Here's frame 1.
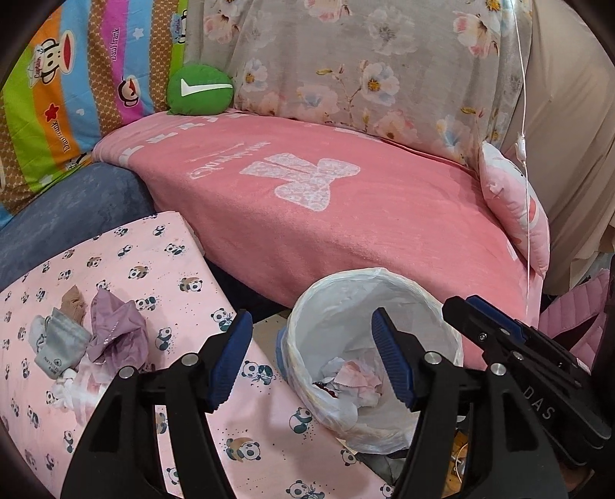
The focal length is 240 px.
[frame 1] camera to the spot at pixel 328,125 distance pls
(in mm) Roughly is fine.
915 millimetres
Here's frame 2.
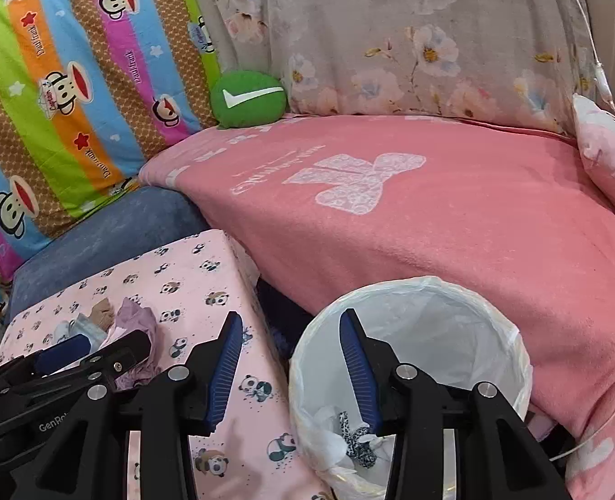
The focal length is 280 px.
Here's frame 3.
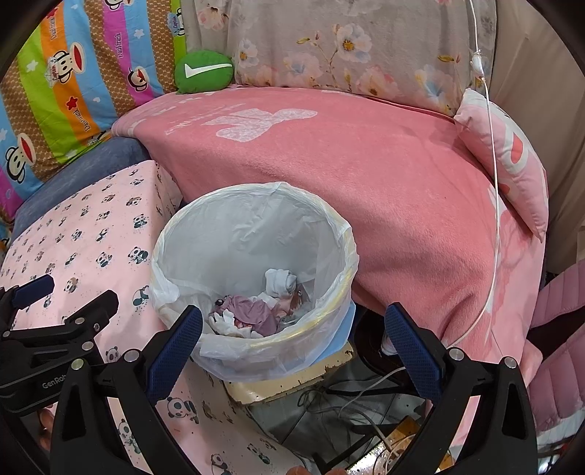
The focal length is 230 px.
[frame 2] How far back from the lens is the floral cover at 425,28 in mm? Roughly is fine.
596 millimetres
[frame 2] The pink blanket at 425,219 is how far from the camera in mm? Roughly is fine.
378 millimetres
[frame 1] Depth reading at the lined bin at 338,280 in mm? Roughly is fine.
339 millimetres
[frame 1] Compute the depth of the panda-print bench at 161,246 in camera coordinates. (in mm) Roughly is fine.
345 millimetres
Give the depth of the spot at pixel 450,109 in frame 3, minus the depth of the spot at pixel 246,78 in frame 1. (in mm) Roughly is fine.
-299 millimetres
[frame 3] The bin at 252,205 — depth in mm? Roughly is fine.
351 millimetres
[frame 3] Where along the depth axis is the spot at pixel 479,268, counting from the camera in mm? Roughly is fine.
213 millimetres
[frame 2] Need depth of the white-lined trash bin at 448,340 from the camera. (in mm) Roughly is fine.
329 millimetres
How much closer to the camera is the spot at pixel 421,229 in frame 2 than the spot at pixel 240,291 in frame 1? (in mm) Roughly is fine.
221 millimetres
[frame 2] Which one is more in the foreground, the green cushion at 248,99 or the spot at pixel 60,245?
the spot at pixel 60,245
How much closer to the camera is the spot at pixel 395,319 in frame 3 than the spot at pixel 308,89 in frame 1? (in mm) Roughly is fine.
724 millimetres
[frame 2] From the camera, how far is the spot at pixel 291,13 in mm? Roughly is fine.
804 millimetres
